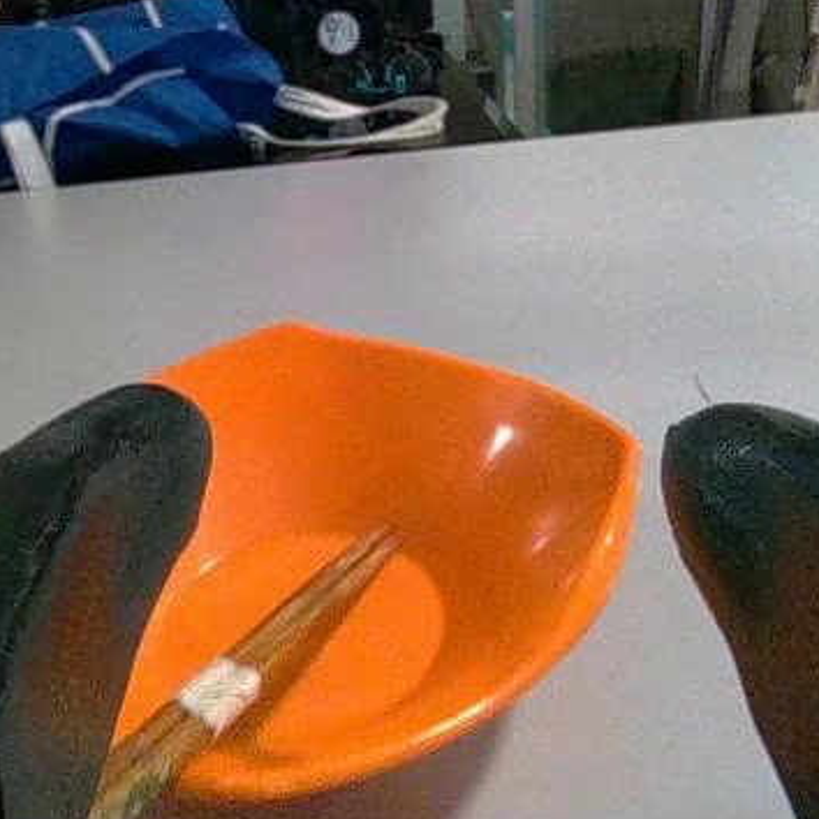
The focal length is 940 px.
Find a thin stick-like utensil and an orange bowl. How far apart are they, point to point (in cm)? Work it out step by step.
Thin stick-like utensil: at (144, 764), depth ≈ 17.9 cm
Orange bowl: at (503, 484), depth ≈ 28.1 cm
Difference across the image ≈ 9.3 cm
Depth difference = 28.1 - 17.9 = 10.2 cm
Total distance = sqrt(difference across the image^2 + depth difference^2) = sqrt(9.3^2 + 10.2^2) = 13.8 cm
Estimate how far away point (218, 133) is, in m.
0.816
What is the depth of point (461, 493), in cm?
28.8
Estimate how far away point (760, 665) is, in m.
0.089
